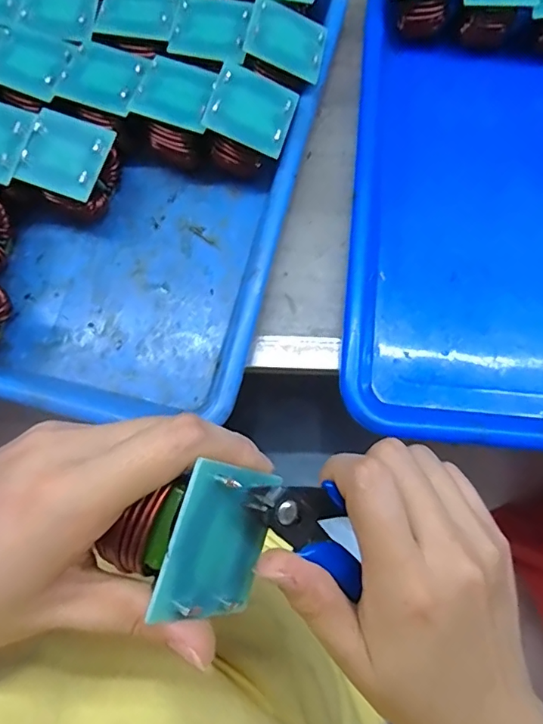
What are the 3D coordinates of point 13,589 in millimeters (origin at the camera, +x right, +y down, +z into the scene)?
(-71, 63, 141)

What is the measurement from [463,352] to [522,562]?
28.73 inches

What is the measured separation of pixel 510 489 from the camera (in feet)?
3.336

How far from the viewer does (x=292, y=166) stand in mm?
300

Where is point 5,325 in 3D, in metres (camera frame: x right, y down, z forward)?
(-0.163, -0.022, 0.314)

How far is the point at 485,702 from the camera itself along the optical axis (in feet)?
0.572

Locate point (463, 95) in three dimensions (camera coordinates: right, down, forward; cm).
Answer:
(13.2, -18.2, 33.2)

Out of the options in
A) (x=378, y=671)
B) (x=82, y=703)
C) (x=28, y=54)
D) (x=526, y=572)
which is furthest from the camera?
(x=526, y=572)

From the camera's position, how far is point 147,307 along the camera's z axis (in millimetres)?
314

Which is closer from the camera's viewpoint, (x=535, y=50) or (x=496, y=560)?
(x=496, y=560)

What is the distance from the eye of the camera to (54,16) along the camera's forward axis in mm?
314

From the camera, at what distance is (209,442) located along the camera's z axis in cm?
14.9

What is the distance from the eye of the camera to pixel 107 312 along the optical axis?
313mm

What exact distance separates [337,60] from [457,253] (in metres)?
0.167

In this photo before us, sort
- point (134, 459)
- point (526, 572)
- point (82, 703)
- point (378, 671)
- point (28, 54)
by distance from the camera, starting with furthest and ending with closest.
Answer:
point (526, 572), point (28, 54), point (82, 703), point (378, 671), point (134, 459)

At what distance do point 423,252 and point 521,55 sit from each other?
6.43 inches

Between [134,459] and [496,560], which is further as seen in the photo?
[496,560]

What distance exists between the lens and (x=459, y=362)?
0.294 m

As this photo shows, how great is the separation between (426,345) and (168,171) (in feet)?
0.671

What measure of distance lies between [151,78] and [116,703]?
0.316 m

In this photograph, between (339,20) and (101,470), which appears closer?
(101,470)

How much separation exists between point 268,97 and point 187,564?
26.0 centimetres

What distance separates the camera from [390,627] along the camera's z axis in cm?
15.9
